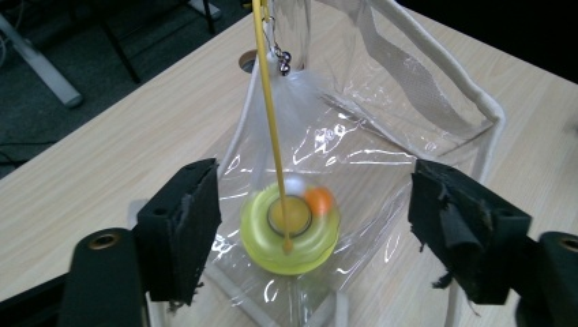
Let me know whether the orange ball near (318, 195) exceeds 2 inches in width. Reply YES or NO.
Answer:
NO
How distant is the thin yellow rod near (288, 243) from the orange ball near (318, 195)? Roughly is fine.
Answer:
~2 inches
